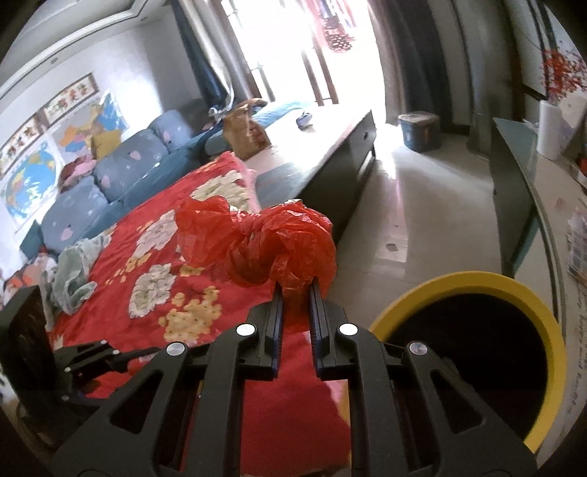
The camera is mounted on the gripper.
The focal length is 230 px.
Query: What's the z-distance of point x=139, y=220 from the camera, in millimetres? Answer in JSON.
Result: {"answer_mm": 563}
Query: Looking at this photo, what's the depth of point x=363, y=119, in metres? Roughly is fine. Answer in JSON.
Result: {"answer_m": 1.12}
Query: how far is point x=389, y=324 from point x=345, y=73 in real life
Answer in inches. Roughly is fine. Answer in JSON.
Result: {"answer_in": 107}
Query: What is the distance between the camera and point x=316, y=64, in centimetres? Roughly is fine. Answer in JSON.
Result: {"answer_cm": 188}
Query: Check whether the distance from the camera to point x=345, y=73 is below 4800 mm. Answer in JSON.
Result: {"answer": true}
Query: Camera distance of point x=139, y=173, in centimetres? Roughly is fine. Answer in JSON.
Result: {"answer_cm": 214}
